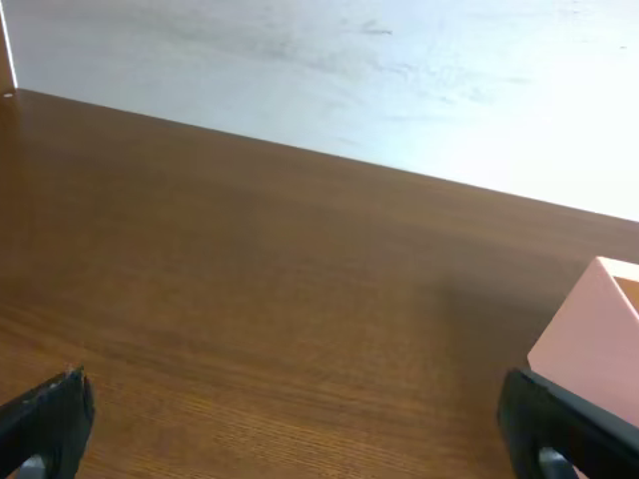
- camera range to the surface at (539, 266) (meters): 0.474
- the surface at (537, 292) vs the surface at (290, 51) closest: surface at (537, 292)
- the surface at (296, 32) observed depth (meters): 0.555
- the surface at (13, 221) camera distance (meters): 0.382
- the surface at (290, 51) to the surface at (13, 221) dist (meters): 0.384
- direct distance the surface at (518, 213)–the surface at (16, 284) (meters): 0.557
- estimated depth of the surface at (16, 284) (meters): 0.321
